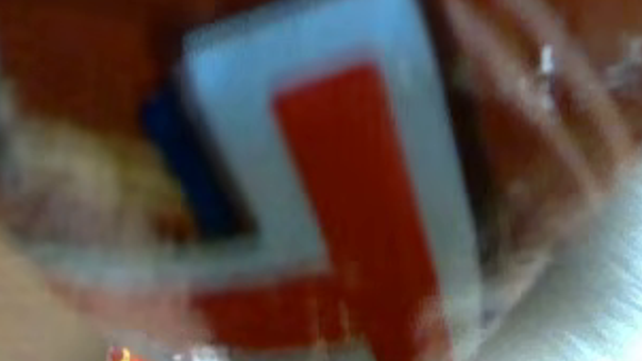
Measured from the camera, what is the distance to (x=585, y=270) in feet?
0.256

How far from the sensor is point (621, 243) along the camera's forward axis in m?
0.074

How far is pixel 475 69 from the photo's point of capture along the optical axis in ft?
0.231

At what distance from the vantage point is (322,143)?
71 millimetres

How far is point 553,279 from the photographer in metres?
0.080

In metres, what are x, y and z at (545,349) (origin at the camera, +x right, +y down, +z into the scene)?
(0.028, 0.021, 0.086)

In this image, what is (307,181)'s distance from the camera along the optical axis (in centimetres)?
7.1

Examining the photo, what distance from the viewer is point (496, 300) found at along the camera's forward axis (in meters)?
0.084

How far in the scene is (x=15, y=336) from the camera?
0.123m

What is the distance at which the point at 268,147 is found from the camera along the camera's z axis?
7.2 cm
